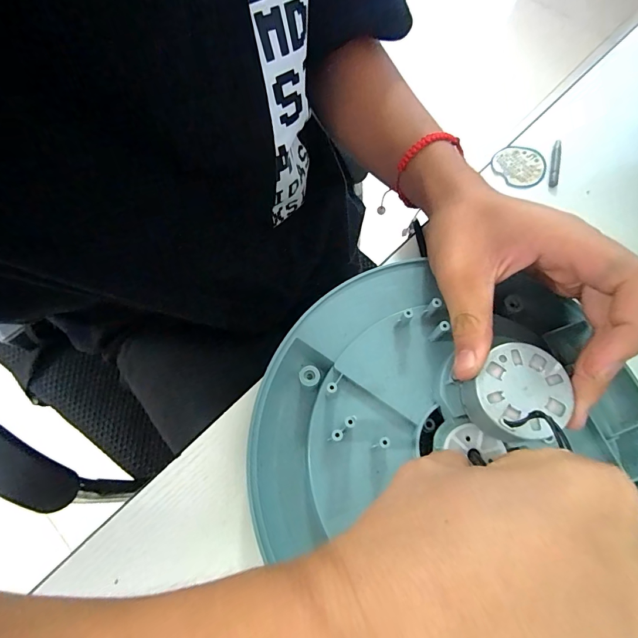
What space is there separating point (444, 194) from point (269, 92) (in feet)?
0.455

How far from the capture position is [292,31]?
0.798ft

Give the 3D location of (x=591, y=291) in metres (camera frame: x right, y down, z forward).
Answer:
(0.136, -0.014, 0.189)

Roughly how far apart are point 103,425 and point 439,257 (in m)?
0.508

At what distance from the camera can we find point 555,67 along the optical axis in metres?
1.665

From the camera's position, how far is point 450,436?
0.678 ft

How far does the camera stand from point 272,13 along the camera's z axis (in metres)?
0.233

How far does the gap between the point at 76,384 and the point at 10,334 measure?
0.333 ft

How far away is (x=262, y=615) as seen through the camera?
0.282 feet

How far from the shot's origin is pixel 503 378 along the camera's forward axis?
0.195 meters

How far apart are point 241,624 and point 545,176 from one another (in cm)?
36.4

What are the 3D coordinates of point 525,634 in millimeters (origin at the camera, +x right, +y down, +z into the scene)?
(46, 71, 85)

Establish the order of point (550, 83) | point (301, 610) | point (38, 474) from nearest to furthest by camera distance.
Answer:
point (301, 610) < point (38, 474) < point (550, 83)

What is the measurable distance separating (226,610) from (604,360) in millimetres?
170

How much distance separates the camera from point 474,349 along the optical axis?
7.72 inches

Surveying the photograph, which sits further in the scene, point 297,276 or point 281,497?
point 297,276

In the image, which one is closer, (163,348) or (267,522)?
(267,522)

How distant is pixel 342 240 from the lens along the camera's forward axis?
0.416 m

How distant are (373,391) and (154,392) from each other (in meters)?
0.269

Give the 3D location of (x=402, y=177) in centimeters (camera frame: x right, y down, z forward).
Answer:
(6.3, -10.7, 28.8)

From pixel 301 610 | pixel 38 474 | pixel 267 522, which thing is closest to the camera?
pixel 301 610

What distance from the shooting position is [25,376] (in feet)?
1.731

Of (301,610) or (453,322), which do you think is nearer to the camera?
(301,610)
